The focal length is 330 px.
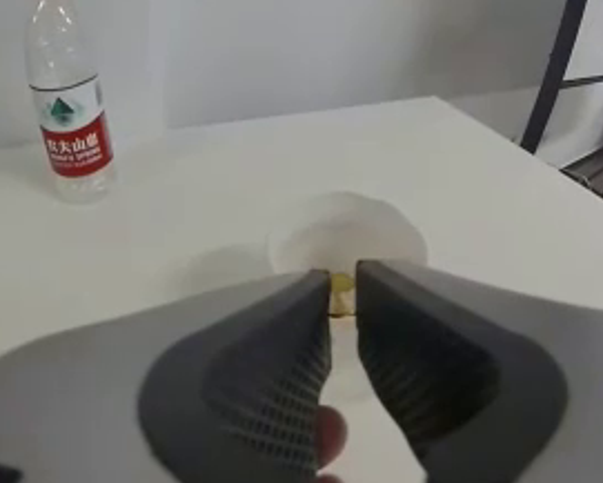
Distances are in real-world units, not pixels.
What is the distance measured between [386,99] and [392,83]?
0.143 ft

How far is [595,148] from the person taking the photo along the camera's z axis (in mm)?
1887

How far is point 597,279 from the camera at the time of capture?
0.295 metres

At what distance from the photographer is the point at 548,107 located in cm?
55.2

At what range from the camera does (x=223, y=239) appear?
0.315 metres

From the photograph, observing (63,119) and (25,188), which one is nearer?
(63,119)

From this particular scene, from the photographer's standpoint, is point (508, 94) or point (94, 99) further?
point (508, 94)

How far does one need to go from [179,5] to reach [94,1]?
0.208 m

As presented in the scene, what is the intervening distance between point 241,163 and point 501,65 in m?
0.960

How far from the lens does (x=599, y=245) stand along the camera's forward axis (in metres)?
0.327

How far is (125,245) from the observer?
0.970ft

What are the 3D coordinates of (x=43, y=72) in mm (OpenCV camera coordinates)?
(-218, -119, 216)

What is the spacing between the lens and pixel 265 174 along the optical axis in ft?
1.264

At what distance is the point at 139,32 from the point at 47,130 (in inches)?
6.65

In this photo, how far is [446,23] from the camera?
2.188 feet

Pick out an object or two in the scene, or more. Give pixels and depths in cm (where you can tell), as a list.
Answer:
- cup (343, 234): 24.8 cm
- clear water bottle (70, 87)

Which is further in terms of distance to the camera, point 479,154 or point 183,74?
point 183,74

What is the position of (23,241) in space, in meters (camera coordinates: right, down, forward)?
(-0.256, 0.019, 0.277)
